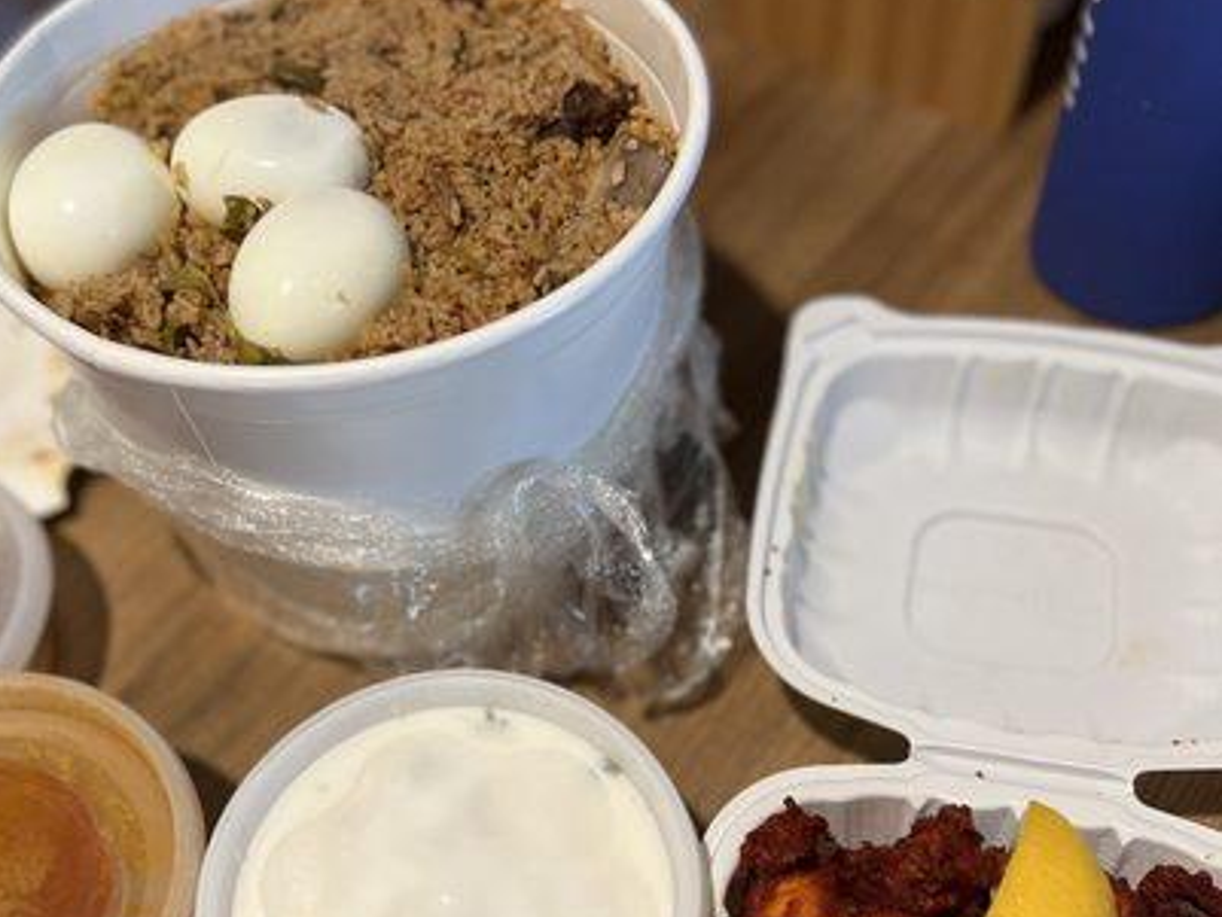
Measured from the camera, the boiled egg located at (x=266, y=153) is 54.5 centimeters away.
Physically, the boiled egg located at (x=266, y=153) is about 4.9 centimeters in length.
